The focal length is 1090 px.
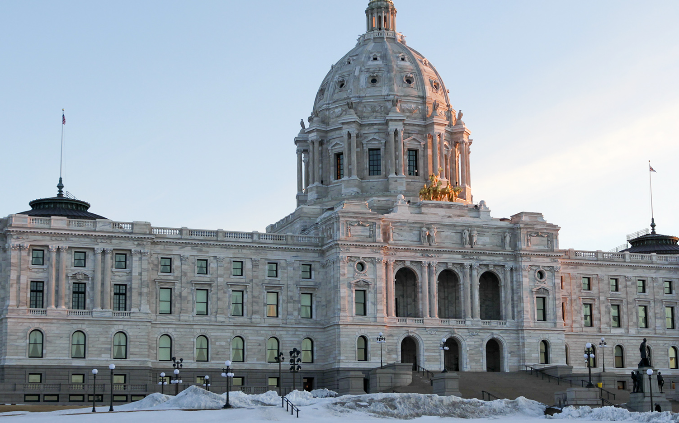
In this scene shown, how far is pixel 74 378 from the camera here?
79.5m

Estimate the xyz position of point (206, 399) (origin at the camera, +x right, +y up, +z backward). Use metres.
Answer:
(-6.96, -9.83, -57.02)

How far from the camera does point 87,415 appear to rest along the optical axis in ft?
172

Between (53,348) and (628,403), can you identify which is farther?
(53,348)

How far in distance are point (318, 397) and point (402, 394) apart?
1071cm

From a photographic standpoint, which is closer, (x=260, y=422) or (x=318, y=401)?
(x=260, y=422)

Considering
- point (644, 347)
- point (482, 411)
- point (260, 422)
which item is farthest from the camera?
point (644, 347)

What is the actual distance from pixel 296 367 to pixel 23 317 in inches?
795

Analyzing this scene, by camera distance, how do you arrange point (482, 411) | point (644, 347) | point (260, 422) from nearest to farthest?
1. point (260, 422)
2. point (482, 411)
3. point (644, 347)

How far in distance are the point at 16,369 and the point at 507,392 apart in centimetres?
3463

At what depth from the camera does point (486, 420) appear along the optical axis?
2207 inches

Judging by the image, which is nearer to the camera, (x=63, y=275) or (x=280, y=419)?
(x=280, y=419)

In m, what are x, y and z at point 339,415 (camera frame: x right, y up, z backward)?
(0.01, -10.21, -54.41)

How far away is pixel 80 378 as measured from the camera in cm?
7964

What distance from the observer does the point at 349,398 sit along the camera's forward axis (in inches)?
2314

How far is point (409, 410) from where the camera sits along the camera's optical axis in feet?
187

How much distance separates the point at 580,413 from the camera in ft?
193

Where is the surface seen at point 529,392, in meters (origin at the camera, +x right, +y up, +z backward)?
(13.29, -12.69, -75.92)

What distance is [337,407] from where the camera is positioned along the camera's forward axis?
5647cm

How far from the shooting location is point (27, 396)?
76.1m

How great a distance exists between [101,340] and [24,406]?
17955 millimetres

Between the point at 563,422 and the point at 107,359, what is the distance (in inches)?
1493

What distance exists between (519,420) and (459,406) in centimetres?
359
